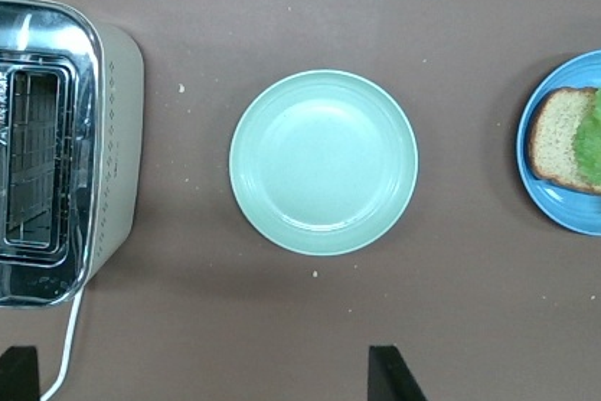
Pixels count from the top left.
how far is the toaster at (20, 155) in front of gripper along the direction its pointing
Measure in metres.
about 0.290 metres
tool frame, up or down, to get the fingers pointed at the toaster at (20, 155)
up
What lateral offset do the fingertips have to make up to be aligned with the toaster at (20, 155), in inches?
left by 6.6 inches
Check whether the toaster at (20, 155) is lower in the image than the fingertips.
no
